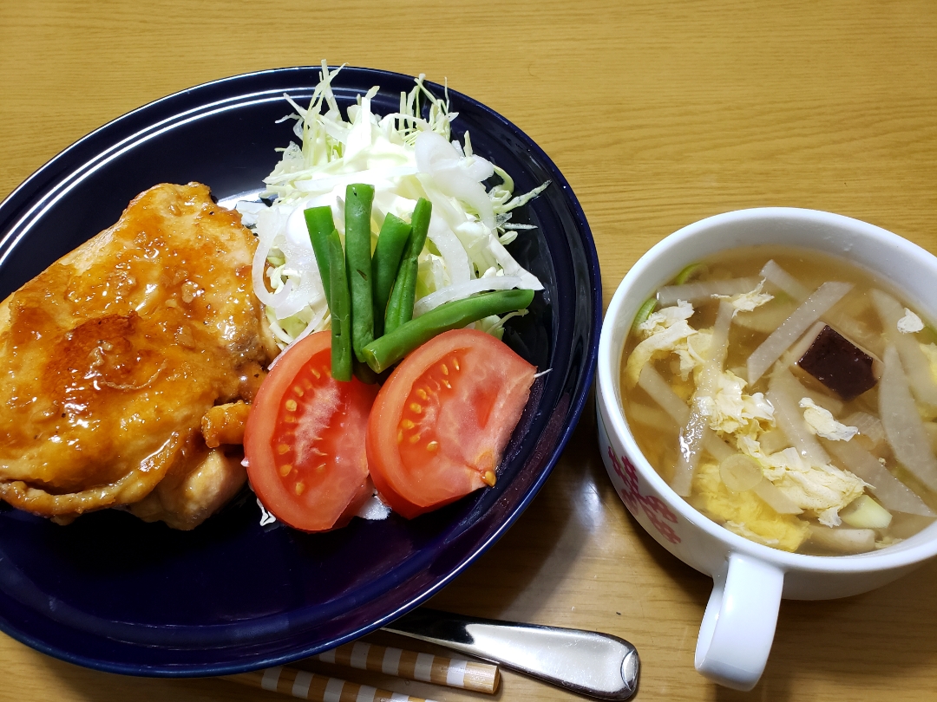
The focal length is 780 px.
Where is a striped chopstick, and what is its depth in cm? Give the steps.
Position in the image: (415, 666)
Edges: (314, 656), (500, 679)
Size in the image = √((500 − 314)² + (679 − 656)²) = 187 px
True size ≈ 6.0 cm
Depth = focal length × true size / size in the image = 780 × 6.0 / 187 = 25.0 cm
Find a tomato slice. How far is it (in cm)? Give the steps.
Position in the image: (309, 440)
Edges: (307, 337), (311, 529)
Size in the image = √((311 − 307)² + (529 − 337)²) = 192 px
True size ≈ 6.4 cm
Depth = focal length × true size / size in the image = 780 × 6.4 / 192 = 26.0 cm
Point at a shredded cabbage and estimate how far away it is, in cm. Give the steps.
Position in the image: (396, 187)
Edges: (239, 210), (548, 185)
Size in the image = √((548 − 239)² + (210 − 185)²) = 310 px
True size ≈ 11.8 cm
Depth = focal length × true size / size in the image = 780 × 11.8 / 310 = 29.7 cm
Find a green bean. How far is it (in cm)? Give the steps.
Position in the image: (360, 264)
Edges: (356, 184), (362, 360)
Size in the image = √((362 − 356)² + (360 − 184)²) = 176 px
True size ≈ 6.0 cm
Depth = focal length × true size / size in the image = 780 × 6.0 / 176 = 26.6 cm
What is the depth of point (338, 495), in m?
0.257
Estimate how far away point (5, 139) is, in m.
0.368
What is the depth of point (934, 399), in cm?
23.0
